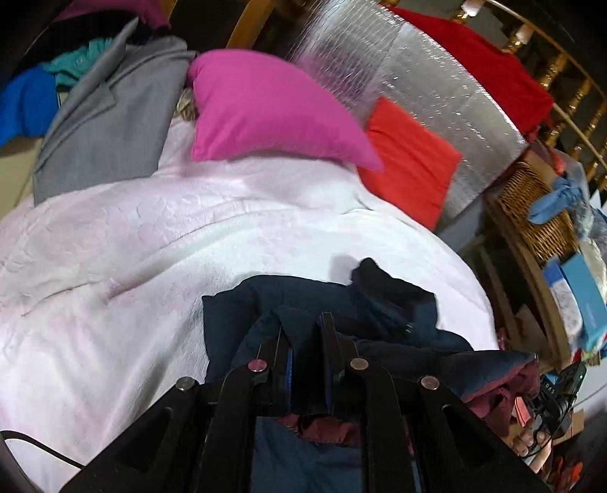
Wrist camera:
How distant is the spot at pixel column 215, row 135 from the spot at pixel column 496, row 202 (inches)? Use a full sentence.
The actual distance between the spot at pixel column 496, row 202 and the spot at pixel column 215, row 135 is close to 41.3 in.
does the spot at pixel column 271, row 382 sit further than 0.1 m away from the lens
No
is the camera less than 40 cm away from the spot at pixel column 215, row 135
Yes
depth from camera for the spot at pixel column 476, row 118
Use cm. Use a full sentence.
Seen from the camera, the spot at pixel column 476, row 118 lies at a depth of 60.2 cm.
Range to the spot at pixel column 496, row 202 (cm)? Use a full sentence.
The spot at pixel column 496, row 202 lies at roughly 71.6 cm from the camera.
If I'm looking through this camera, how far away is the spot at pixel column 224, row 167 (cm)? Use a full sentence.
From the viewpoint of this photo, the spot at pixel column 224, row 167 is 40.1 cm away.
